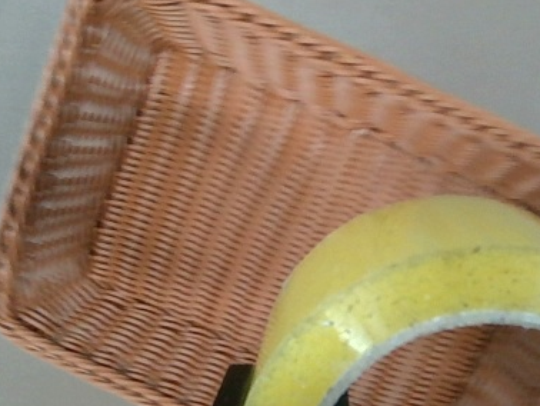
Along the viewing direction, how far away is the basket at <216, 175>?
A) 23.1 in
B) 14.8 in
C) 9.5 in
B)
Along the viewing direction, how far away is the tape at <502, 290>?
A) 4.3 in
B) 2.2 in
A)
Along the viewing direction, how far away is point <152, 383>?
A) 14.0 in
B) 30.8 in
A)
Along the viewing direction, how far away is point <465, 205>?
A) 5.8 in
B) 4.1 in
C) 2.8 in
A)
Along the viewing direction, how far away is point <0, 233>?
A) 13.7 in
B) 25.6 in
A)
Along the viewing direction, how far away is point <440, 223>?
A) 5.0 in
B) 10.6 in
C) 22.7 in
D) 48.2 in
A)
